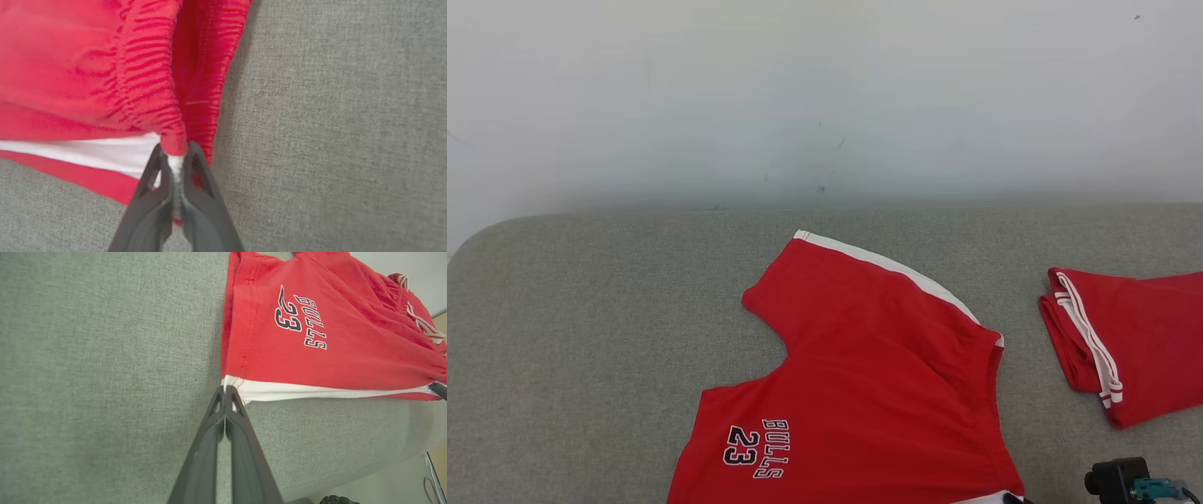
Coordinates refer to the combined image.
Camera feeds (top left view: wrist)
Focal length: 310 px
Depth order question: does the point at [387, 158] come after the point at [3, 182] going away from the camera? Answer yes or no.
no
Give me the range from the camera to the waistband located at [149, 54].
9.9 cm
How far does the point at [193, 163] lie from the point of view of this shot?
9.2 cm
